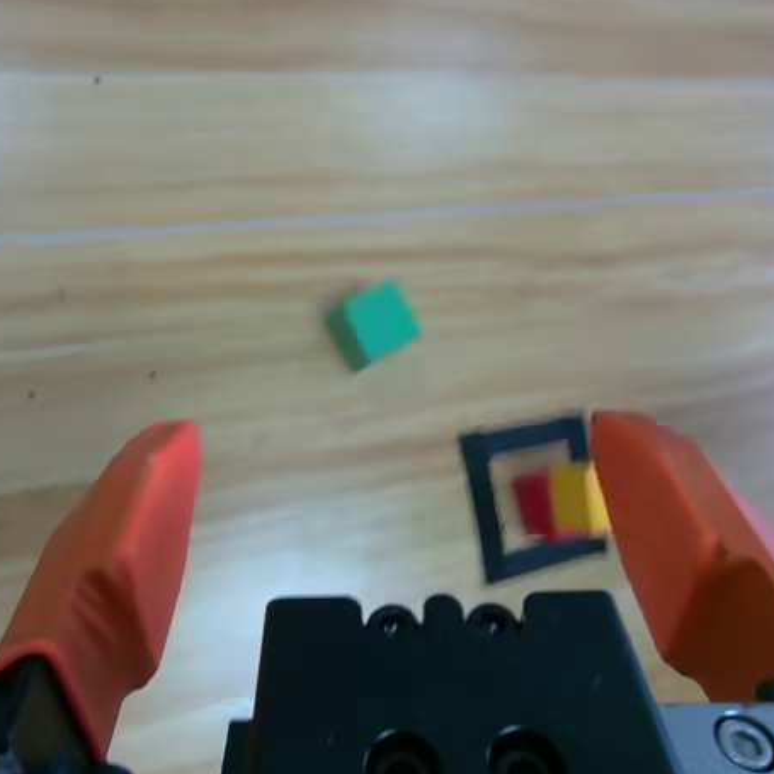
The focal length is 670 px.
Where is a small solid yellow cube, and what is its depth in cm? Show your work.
Position in the image: (574, 482)
Edge pixels: (574, 463), (583, 533)
Size in pixels = √((583 − 574)² + (533 − 463)²) = 71 px
Physical size ≈ 4.2 cm
Distance from the camera = focal length × physical size ÷ size in pixels = 670 × 4.2 ÷ 71 = 39.6 cm
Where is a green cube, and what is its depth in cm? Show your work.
Position in the image: (375, 322)
Edge pixels: (337, 342), (409, 306)
Size in pixels = √((409 − 337)² + (342 − 306)²) = 80 px
Physical size ≈ 4.9 cm
Distance from the camera = focal length × physical size ÷ size in pixels = 670 × 4.9 ÷ 80 = 41.0 cm
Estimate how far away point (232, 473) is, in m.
0.402
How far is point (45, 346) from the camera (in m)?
0.381
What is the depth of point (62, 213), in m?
0.393
